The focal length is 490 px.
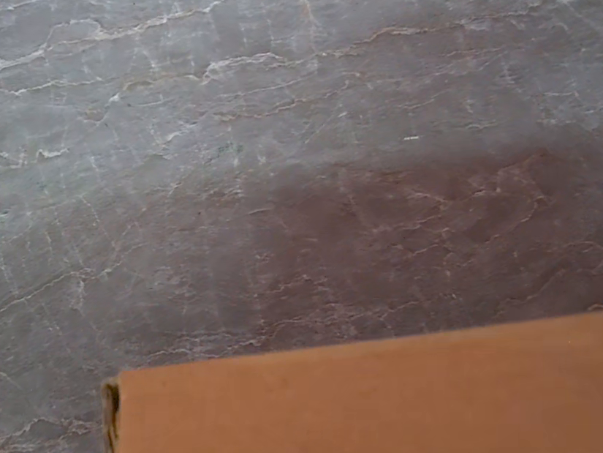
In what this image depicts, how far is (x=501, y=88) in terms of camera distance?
27.9 cm

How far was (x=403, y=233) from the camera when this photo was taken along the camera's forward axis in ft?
0.789

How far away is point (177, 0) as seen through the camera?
0.928 feet

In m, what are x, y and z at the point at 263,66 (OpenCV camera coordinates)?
(-0.022, -0.075, 0.270)

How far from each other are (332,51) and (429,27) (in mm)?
48

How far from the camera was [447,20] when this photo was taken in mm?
294

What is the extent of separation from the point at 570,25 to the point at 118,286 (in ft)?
0.795

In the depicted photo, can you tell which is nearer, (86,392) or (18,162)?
(86,392)

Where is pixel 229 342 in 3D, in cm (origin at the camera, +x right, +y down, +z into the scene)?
(-3.0, 4.6, 20.7)

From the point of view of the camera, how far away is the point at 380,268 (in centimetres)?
23.2

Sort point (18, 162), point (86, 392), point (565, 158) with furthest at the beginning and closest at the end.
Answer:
point (565, 158), point (18, 162), point (86, 392)

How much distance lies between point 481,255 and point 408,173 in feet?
0.147

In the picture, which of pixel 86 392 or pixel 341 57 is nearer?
pixel 86 392

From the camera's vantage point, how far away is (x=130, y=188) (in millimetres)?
231

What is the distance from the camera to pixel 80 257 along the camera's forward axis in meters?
0.212

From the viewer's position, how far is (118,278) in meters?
0.211

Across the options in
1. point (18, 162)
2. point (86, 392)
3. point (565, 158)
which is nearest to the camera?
point (86, 392)

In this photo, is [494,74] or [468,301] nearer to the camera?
[468,301]

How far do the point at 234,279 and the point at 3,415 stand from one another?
115mm

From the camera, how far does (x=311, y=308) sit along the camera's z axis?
219 millimetres

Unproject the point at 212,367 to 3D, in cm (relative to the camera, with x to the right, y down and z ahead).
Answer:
(-1.4, 2.2, 8.0)

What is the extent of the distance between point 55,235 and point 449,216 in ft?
0.577

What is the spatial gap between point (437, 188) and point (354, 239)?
0.043 m
